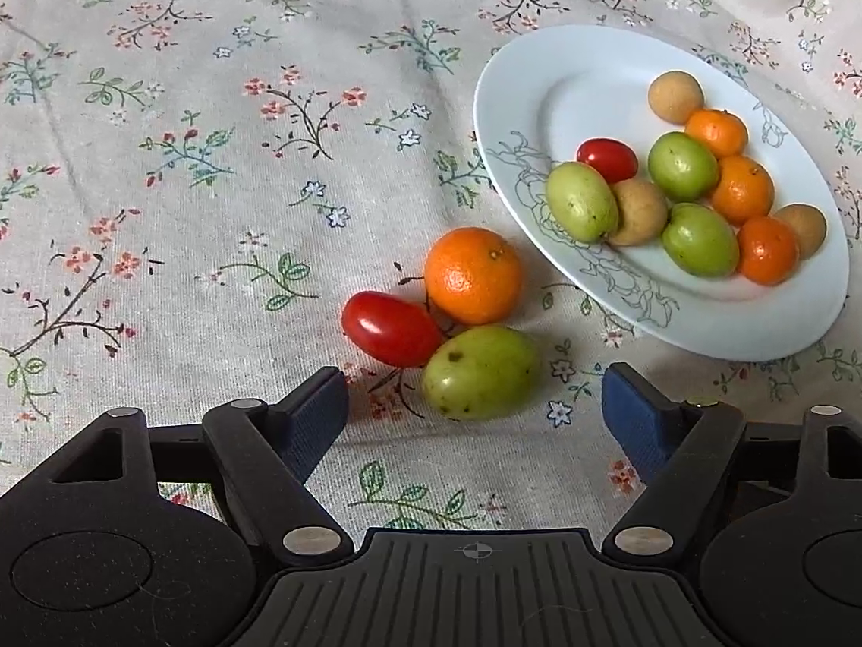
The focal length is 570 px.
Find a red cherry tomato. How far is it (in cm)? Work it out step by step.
Position in the image: (391, 329)
Edge pixels: (341, 313), (438, 346)
Apparent size = √((438 − 341)² + (346 − 313)²) = 102 px
True size ≈ 3.1 cm
Depth = focal length × true size ÷ apparent size = 570 × 3.1 ÷ 102 = 17.3 cm
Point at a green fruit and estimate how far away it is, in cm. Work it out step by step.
Position in the image: (484, 373)
Edge pixels: (423, 372), (536, 372)
Apparent size = 536 − 423 = 113 px
True size ≈ 3.4 cm
Depth = focal length × true size ÷ apparent size = 570 × 3.4 ÷ 113 = 17.2 cm
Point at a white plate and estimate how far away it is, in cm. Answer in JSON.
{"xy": [560, 86], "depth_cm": 27.3}
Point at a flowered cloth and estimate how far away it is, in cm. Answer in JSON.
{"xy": [155, 168], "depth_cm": 19.4}
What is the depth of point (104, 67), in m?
0.21
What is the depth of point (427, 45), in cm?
27.7
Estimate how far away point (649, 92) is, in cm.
27.6
